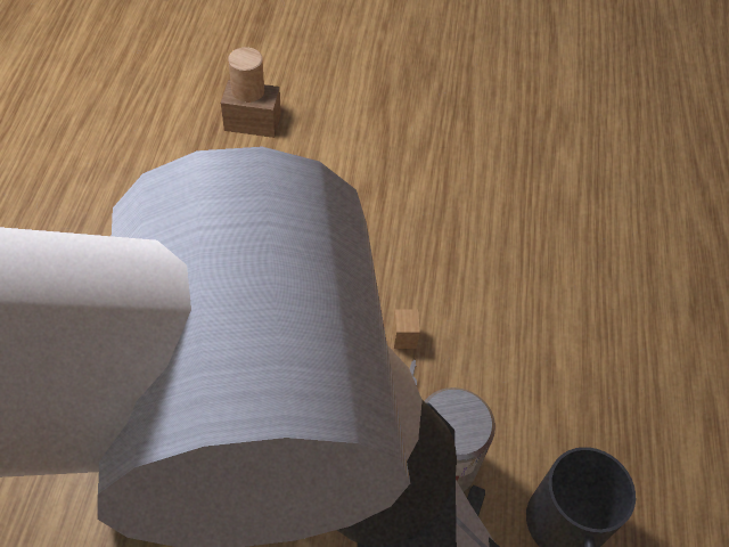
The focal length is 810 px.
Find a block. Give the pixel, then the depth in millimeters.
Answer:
[406, 329], 899 millimeters

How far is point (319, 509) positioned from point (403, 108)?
907 millimetres

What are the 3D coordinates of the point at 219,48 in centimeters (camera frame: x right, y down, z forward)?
(-21.5, -33.4, 119.8)

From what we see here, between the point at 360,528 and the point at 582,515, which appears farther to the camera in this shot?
the point at 582,515

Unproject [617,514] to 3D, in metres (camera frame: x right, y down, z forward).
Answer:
(0.244, 0.232, 0.779)

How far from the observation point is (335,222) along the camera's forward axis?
30.8 cm

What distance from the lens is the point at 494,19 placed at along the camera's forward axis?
4.164 feet

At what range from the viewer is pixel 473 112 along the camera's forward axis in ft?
3.777

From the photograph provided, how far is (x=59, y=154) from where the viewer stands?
1066 millimetres

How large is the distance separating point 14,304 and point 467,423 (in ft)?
1.879

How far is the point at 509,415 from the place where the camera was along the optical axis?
0.889 m

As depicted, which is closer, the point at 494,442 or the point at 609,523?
the point at 609,523

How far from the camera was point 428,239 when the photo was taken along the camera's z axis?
101.9 centimetres

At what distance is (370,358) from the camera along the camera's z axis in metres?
0.285

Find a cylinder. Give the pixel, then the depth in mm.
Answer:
(246, 74), 1024 mm

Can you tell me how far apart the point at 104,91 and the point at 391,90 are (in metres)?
0.406

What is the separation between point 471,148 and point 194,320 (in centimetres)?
88.9

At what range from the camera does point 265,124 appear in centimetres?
108.4
